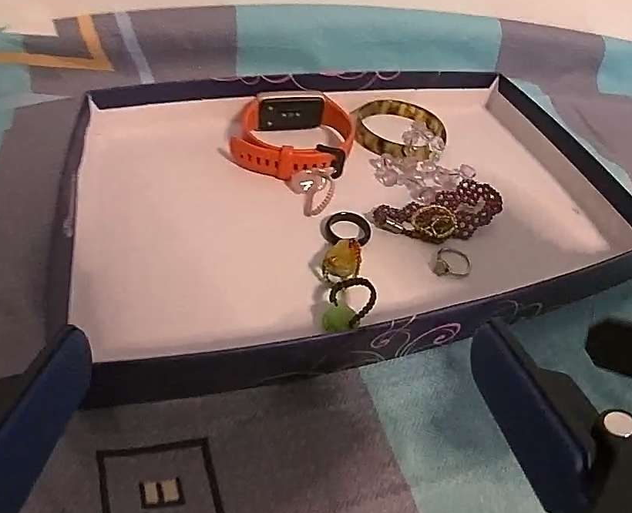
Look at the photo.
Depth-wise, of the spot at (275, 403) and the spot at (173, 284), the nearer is the spot at (275, 403).
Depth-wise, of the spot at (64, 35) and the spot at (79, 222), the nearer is the spot at (79, 222).
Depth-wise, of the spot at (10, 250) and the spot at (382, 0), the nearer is the spot at (10, 250).
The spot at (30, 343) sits 17 cm from the camera.
